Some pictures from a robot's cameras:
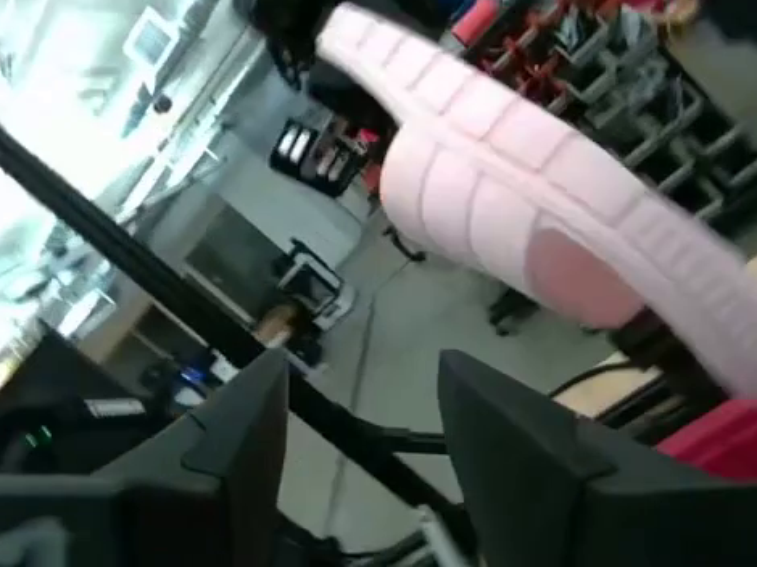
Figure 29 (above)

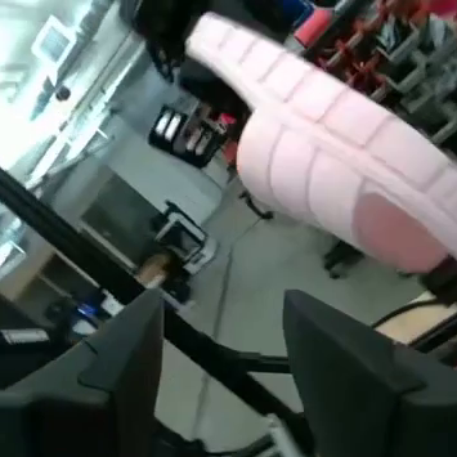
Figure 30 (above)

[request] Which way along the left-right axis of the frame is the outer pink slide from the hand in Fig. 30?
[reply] right
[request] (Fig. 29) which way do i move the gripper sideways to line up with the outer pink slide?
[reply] right
